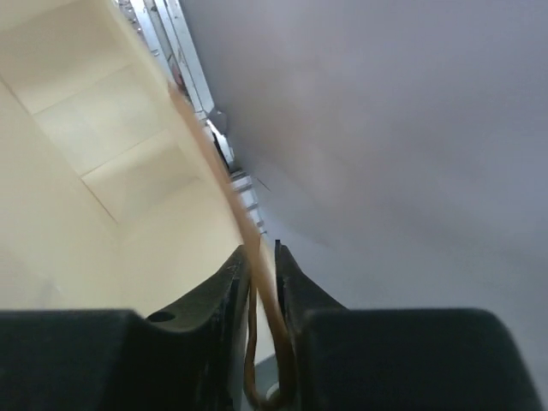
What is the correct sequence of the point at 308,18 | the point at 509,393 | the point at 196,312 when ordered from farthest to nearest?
the point at 308,18 > the point at 196,312 > the point at 509,393

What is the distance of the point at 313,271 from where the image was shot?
0.36 metres

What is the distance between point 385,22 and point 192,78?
0.940 ft

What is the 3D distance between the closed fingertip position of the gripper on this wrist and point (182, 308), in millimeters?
72

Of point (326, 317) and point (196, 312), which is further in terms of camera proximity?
point (196, 312)

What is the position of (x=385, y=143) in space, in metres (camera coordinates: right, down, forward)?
(0.059, -0.034, 0.179)

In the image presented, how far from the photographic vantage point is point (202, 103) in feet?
1.31

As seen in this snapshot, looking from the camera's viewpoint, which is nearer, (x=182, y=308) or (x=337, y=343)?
(x=337, y=343)

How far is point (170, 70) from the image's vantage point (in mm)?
367

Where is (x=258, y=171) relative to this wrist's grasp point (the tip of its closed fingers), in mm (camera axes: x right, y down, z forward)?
(-15, -61, 238)

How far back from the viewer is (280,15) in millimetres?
212

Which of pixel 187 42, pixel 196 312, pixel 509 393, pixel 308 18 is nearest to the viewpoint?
pixel 509 393

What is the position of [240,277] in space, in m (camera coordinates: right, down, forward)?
(-0.011, 0.022, 0.105)

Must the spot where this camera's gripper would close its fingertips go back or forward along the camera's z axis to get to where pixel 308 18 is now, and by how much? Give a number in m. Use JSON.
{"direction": "forward", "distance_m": 0.039}

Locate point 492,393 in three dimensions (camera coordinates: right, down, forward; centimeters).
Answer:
(1.9, 1.6, 2.9)

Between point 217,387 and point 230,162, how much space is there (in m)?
0.39

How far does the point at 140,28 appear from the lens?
0.34 metres

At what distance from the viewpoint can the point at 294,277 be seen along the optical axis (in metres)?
0.10

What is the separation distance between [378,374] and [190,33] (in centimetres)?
41.1

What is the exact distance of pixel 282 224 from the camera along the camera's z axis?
38.9 centimetres

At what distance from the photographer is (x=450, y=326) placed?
0.107 ft

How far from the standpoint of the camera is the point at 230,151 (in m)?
0.43

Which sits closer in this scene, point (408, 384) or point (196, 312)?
point (408, 384)

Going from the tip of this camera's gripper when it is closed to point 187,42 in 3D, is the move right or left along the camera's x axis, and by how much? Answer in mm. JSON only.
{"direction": "left", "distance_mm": 92}

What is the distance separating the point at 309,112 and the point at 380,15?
0.09 metres
